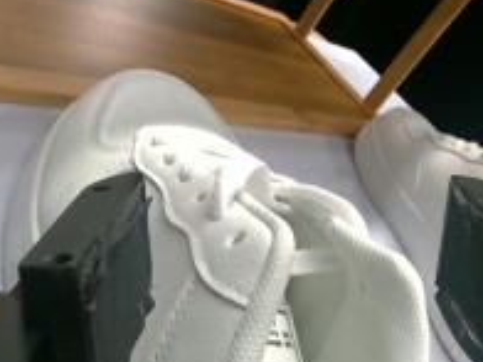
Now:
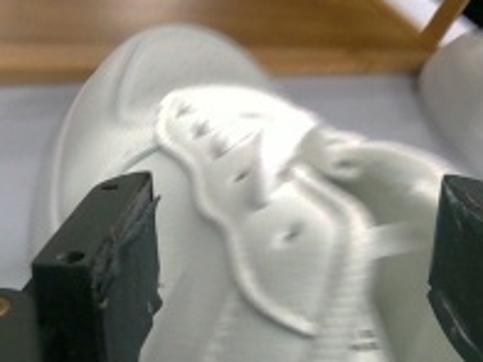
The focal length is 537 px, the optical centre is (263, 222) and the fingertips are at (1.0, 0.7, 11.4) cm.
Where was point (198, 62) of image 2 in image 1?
[168, 103]
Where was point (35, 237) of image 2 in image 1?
[11, 245]
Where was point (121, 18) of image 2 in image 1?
[99, 55]
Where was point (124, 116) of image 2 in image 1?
[104, 141]
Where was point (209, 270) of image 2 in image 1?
[173, 264]
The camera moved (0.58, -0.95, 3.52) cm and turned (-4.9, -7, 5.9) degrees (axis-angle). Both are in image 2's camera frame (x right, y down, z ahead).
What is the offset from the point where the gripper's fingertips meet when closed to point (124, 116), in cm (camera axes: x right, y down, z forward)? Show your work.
Match in image 1: (104, 141)
Lens distortion: small
With the camera's turn undone = (104, 141) rotated by (4.9, 7, -5.9) degrees = (162, 110)
Shift in x = 162 - 124 = 38 px
Pixels from centre = 162 - 263 = -101 px
Depth = (focal length × move right - pixels from centre × move ahead) / shift = (537 × 0.58 - (-101) × 3.52) / 38 = (311.46 - (-355.52)) / 38 = 666.98 / 38 = 17.6 cm
Right of the camera = (x - centre x) × depth / focal length = (124 - 263) × 17.6 / 537 = -4.6 cm
Down from the camera = (y - centre y) × depth / focal length = (116 - 222) × 17.6 / 537 = -3.5 cm
From the fingertips = (right, down, depth) - fingertips = (-4.6, -3.5, 17.6) - (1.0, 0.7, 11.4) = (-5.6, -4.2, 6.2) cm
Between the fingers? no
